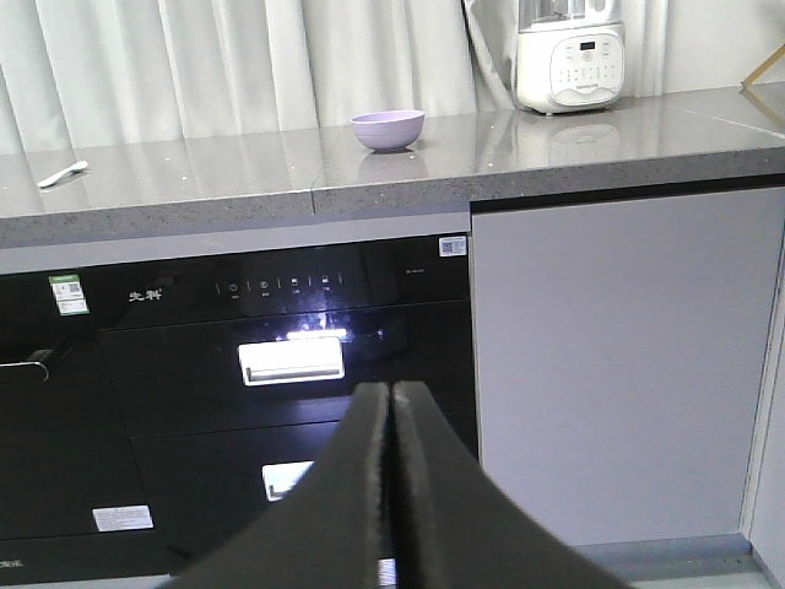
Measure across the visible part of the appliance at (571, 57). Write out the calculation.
True size ≈ 21.8 cm
Opposite edges: (516, 57), (623, 57)
Size in the image = 623 - 516 = 107 px
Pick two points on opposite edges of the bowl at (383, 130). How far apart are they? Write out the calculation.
True size ≈ 11.7 cm
Opposite edges: (353, 130), (421, 130)
Size in the image = 421 - 353 = 68 px
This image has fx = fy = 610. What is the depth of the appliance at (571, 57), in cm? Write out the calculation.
Distance from the camera = focal length * true size / size in the image = 610 * 21.8 / 107 = 124.3 cm
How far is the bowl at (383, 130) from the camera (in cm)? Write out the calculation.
Distance from the camera = focal length * true size / size in the image = 610 * 11.7 / 68 = 105.0 cm
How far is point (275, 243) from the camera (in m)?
0.91
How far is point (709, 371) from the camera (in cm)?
99.2
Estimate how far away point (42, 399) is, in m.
1.01
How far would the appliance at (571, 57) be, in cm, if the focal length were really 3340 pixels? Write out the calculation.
Distance from the camera = focal length * true size / size in the image = 3340 * 21.8 / 107 = 680.5 cm
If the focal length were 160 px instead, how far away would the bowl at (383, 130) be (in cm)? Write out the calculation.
Distance from the camera = focal length * true size / size in the image = 160 * 11.7 / 68 = 27.5 cm
